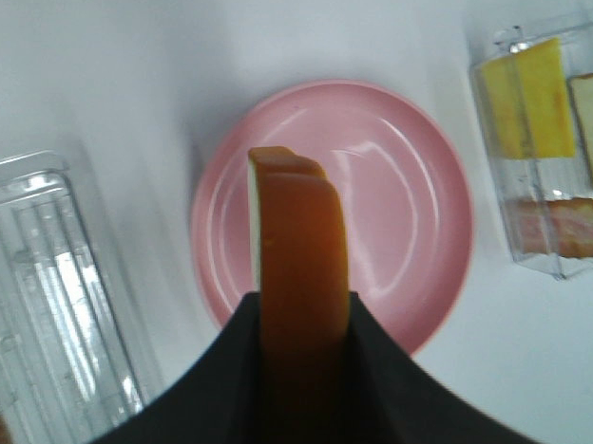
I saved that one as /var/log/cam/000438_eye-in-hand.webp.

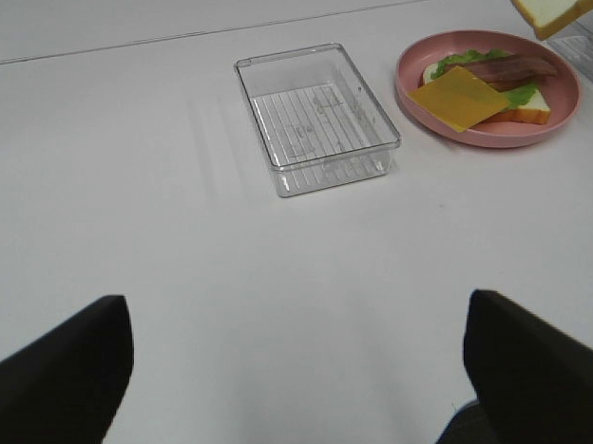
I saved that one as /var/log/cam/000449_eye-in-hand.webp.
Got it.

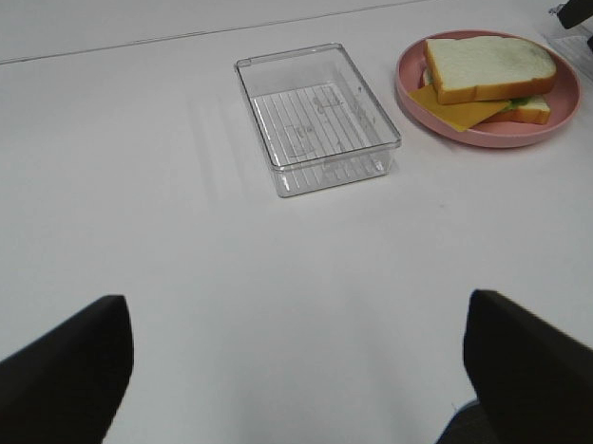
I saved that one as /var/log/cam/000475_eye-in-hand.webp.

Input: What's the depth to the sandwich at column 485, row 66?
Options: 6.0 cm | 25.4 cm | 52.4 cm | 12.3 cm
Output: 52.4 cm
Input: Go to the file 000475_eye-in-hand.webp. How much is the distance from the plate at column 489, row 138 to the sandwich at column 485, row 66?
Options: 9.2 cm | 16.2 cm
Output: 9.2 cm
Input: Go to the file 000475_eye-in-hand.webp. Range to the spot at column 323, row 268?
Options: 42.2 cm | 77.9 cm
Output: 42.2 cm
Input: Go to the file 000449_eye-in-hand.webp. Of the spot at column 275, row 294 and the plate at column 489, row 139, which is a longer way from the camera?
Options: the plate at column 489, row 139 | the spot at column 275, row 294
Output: the plate at column 489, row 139
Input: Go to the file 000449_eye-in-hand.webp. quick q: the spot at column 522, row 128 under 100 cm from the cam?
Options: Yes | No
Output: Yes
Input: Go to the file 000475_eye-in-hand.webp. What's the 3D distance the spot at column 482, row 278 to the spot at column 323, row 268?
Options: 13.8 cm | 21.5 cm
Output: 13.8 cm
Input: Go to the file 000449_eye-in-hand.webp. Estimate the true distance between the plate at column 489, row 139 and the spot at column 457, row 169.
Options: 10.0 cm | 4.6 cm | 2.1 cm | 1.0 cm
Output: 4.6 cm
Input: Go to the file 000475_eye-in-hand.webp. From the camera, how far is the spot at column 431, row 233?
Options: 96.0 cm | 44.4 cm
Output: 44.4 cm
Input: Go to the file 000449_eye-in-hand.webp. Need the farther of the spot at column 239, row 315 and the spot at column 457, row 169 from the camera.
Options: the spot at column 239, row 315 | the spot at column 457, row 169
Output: the spot at column 457, row 169
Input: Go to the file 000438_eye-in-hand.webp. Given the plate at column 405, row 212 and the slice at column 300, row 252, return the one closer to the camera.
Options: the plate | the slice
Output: the slice
